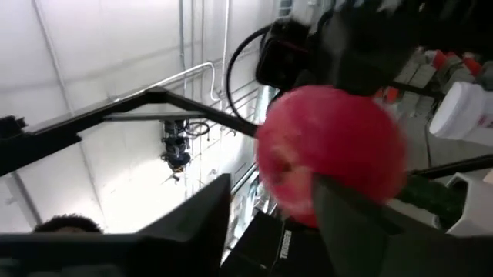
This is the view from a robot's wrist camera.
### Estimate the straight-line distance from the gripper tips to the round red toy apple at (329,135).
Around 3.3 cm

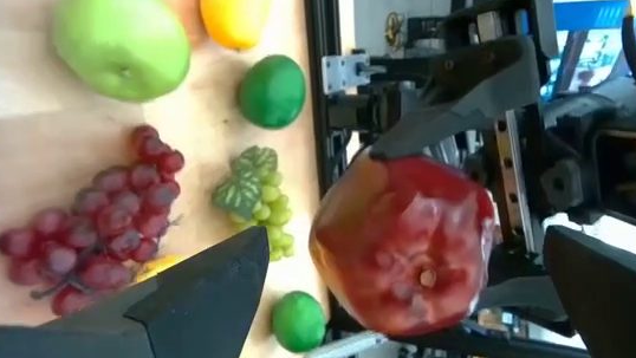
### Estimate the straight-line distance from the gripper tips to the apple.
Around 21.1 cm

